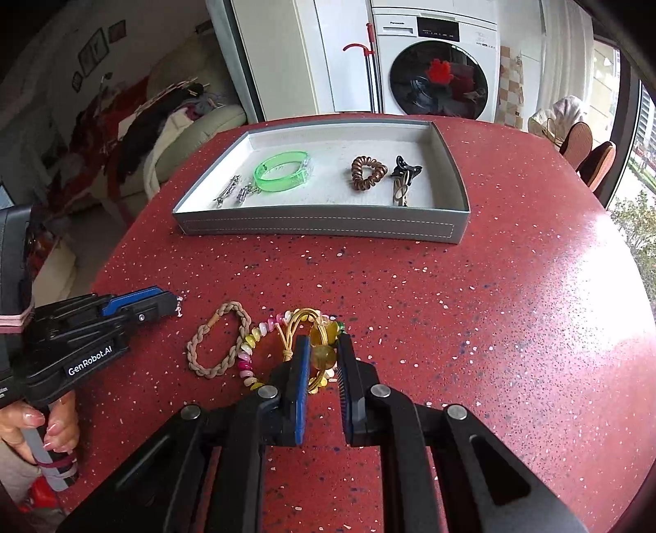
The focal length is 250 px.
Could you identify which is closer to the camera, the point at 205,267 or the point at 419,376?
the point at 419,376

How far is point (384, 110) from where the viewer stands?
1.040 meters

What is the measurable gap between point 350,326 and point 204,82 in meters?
1.552

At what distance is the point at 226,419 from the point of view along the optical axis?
0.216ft

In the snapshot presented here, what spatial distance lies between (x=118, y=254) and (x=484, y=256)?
0.456 meters

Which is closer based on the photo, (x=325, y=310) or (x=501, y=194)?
(x=325, y=310)

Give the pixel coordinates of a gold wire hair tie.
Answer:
(319,342)

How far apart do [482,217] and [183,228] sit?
12.56 inches

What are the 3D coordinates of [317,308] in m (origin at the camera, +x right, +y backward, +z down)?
(-0.003, -0.181, 0.020)

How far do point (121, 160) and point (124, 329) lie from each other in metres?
1.215

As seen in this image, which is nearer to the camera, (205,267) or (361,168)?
(205,267)

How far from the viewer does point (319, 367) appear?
12.4 centimetres

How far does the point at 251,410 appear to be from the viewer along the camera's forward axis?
6.5 cm

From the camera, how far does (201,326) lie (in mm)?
179

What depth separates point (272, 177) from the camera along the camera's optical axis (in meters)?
0.292

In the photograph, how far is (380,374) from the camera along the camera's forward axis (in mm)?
146

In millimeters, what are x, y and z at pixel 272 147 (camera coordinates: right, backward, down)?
(-77, -358, -211)

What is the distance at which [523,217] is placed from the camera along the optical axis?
0.199 meters
